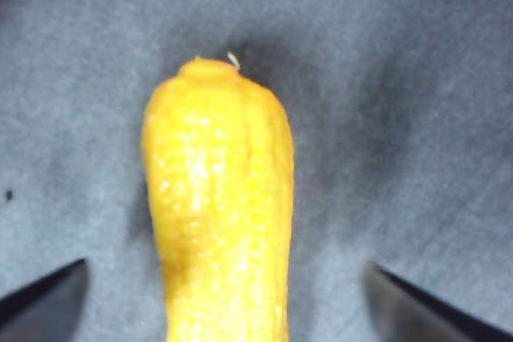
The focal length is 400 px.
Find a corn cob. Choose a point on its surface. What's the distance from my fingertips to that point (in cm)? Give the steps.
Where the fingertips would meet: pixel (232, 269), depth ≈ 13.4 cm
Corn cob: pixel (221, 238), depth ≈ 10.6 cm
Ahead = object depth - fingertip depth = 10.6 - 13.4 = -2.8 cm
Right of the fingertips ≈ -0.3 cm
Down from the fingertips ≈ -1.4 cm
Distance = √(ahead² + right² + down²) = √((-2.8)² + (-0.3)² + (-1.4)²) = 3.1 cm
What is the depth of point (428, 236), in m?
0.144
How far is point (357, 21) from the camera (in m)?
0.128
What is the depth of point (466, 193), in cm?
14.0
